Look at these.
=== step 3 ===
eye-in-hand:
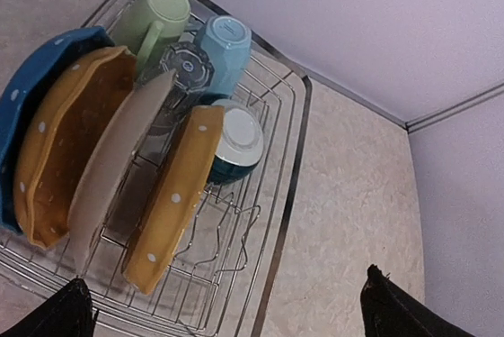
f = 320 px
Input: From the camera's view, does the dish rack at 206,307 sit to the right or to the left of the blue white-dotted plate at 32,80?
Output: right
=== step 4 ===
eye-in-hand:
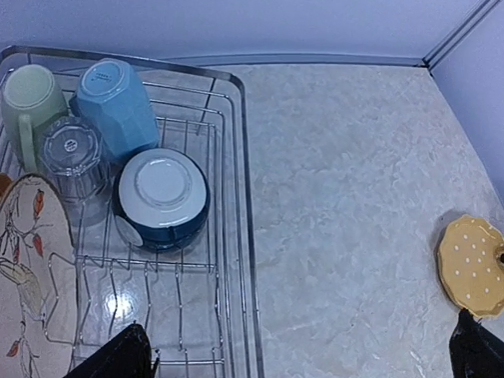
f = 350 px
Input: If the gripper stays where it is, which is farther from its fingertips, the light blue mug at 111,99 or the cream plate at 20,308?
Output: light blue mug
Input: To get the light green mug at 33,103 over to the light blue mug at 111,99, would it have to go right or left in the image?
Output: right
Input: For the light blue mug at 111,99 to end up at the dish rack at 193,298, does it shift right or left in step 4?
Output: right
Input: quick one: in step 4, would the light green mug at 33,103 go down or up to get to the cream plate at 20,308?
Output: down
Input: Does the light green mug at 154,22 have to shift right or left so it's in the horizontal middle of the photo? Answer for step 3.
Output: right
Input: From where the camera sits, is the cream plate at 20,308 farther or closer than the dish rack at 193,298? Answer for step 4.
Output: closer
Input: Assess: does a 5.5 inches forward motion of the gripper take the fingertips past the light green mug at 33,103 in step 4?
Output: no
